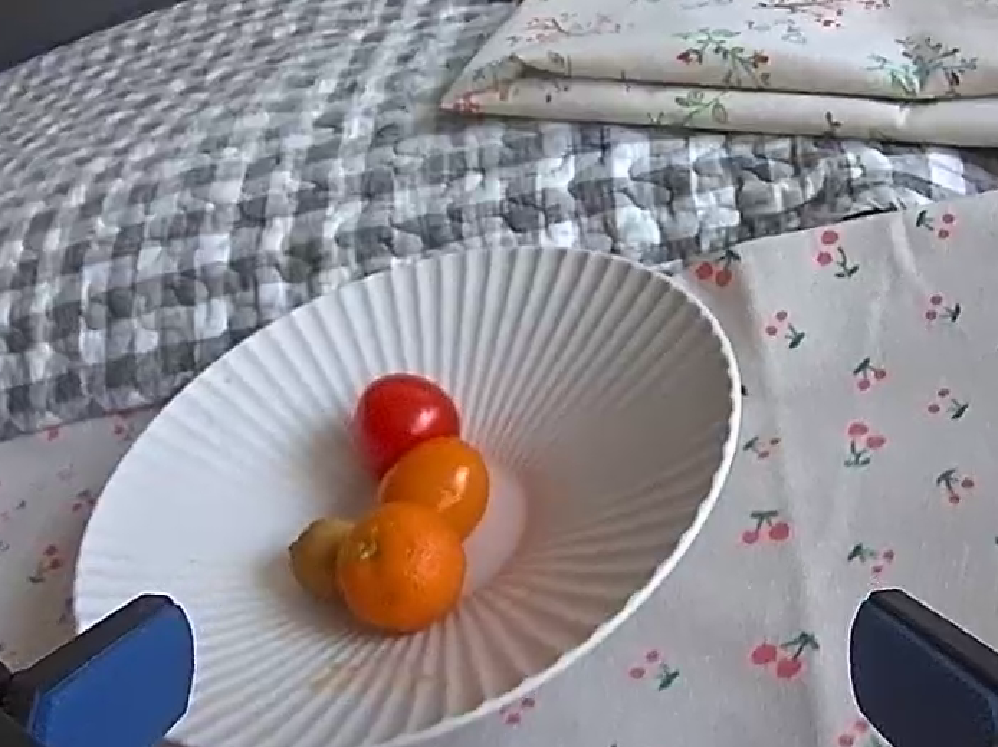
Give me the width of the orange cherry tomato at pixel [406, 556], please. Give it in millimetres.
38
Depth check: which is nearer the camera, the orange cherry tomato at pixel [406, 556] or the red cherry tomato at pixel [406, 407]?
orange cherry tomato
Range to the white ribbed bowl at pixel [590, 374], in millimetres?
355
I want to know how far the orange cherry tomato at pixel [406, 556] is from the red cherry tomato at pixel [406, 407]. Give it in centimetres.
6.8
